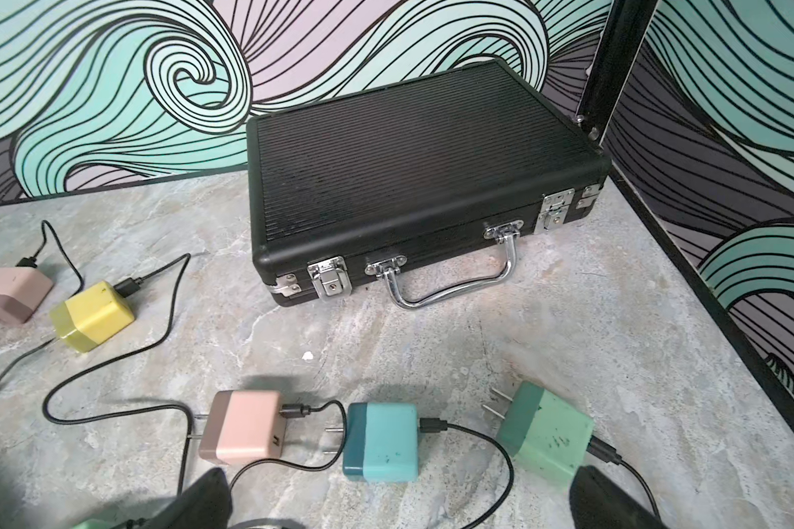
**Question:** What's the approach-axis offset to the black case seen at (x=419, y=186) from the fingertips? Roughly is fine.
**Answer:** 9 inches

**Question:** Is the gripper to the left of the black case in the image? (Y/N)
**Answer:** Y

